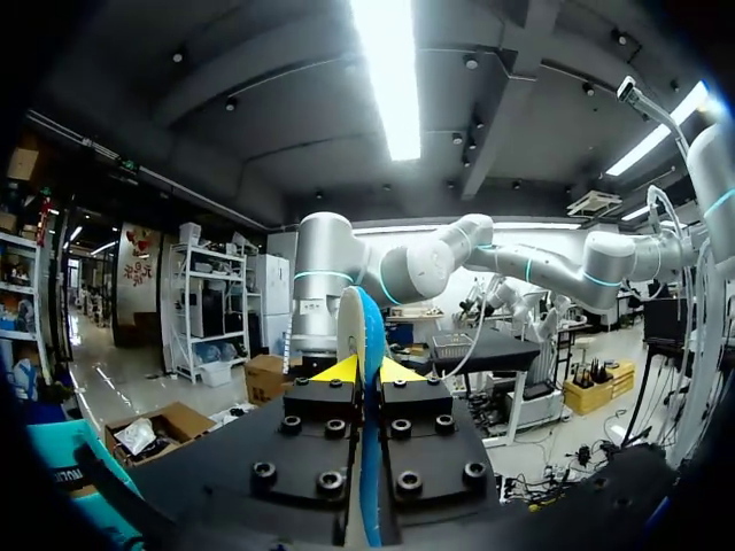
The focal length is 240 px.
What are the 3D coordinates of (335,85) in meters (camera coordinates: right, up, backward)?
(-0.381, 2.068, -2.141)

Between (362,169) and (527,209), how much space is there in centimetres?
349.2

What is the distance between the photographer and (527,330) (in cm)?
176.6

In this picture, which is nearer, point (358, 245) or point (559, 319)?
point (358, 245)

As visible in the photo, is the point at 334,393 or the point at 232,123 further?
the point at 232,123

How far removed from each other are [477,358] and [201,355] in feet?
10.301

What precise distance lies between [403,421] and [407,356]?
70.90 inches

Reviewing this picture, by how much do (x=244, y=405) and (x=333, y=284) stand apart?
6.106 ft

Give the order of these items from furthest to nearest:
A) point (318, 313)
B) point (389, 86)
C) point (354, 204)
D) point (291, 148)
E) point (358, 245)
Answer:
point (354, 204) → point (291, 148) → point (389, 86) → point (358, 245) → point (318, 313)

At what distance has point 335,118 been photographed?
2.741 meters

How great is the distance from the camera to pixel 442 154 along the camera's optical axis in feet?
11.504

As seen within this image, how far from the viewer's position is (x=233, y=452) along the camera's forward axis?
0.380m

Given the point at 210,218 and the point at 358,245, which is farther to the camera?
the point at 210,218

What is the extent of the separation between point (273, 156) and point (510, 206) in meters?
4.596

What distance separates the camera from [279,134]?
295.2 centimetres

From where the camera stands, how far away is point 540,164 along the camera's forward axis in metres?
3.353

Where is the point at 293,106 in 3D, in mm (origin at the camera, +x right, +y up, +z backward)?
(-946, 2020, -2408)

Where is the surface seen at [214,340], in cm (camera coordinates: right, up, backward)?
(-216.6, -99.5, -277.5)

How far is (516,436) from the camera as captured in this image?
126.1 cm

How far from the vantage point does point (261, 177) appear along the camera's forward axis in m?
4.073

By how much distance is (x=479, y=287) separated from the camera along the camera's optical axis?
232.8 cm

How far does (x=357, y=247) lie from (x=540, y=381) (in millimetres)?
2014

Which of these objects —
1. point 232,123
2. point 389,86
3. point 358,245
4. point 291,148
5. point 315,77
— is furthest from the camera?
point 291,148
